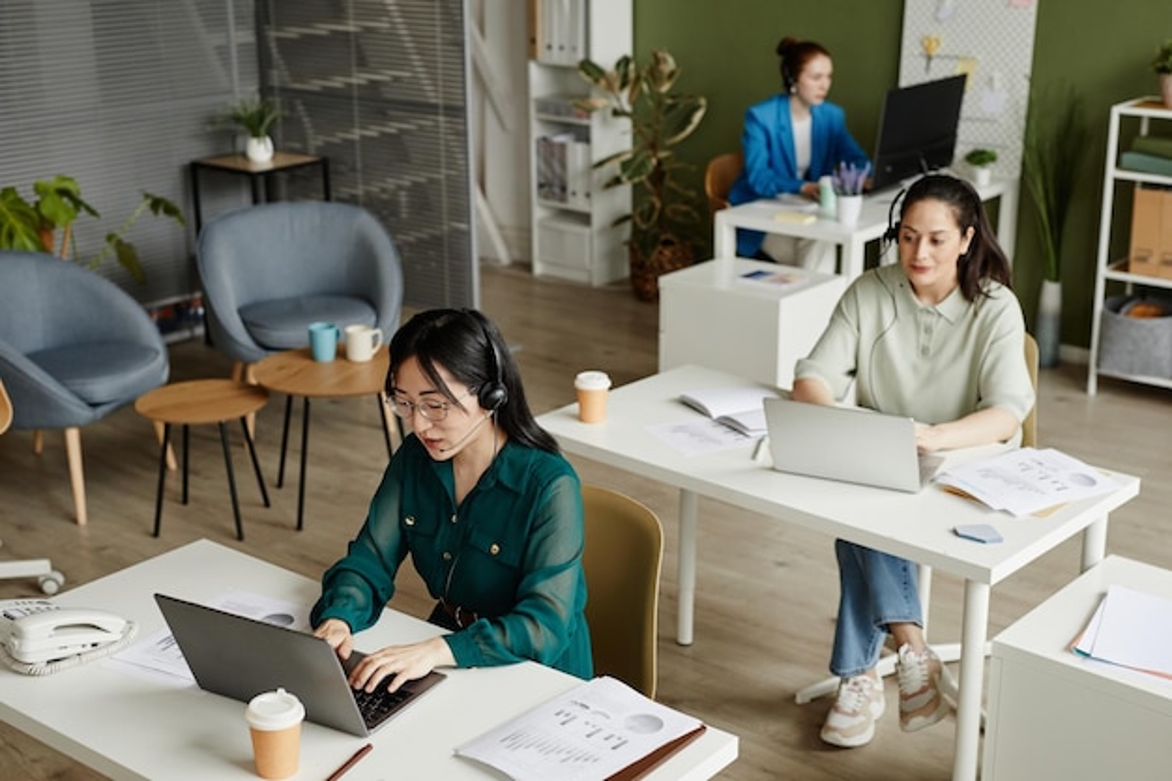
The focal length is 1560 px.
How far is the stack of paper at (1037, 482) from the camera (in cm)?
309.4
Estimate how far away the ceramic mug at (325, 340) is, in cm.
495.7
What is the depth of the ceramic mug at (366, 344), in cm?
495.3
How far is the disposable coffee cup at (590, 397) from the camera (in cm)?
350.8
